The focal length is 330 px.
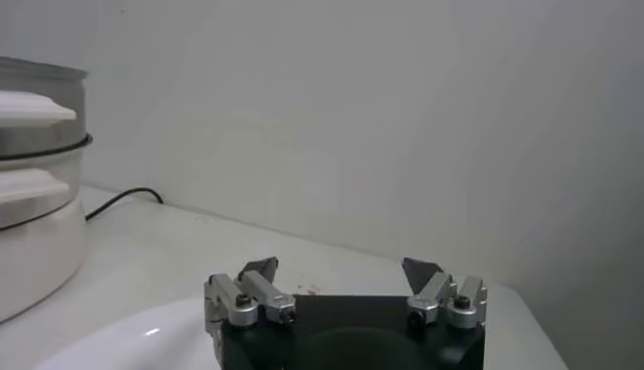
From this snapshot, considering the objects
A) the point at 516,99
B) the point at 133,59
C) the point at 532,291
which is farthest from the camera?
the point at 133,59

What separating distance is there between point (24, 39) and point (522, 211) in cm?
91.4

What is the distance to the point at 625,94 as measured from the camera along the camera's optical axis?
41.1cm

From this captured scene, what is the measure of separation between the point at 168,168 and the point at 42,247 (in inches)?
12.41

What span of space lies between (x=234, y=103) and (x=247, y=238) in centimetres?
22.3

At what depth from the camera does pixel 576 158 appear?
0.439 m

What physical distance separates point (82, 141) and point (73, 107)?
0.042 metres

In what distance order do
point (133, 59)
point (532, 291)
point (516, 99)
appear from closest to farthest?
point (516, 99) < point (532, 291) < point (133, 59)

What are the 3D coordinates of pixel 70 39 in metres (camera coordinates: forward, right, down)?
(0.593, -0.463, -0.266)

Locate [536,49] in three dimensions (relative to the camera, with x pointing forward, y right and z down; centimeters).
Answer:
(42.5, 27.5, -17.8)

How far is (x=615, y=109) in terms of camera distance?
417mm

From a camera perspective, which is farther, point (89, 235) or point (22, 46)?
point (22, 46)

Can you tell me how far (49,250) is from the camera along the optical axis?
30.7cm

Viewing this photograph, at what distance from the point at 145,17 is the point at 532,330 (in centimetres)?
73.7

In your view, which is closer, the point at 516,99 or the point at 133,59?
the point at 516,99

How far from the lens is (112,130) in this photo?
612 mm

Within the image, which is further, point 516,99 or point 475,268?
point 475,268

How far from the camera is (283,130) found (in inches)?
20.95

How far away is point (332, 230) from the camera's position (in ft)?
1.802

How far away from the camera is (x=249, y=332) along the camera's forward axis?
13.5cm

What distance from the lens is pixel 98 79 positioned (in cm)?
59.7

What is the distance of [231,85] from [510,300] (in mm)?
531

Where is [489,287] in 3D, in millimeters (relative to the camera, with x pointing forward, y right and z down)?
(488, 244, 150)
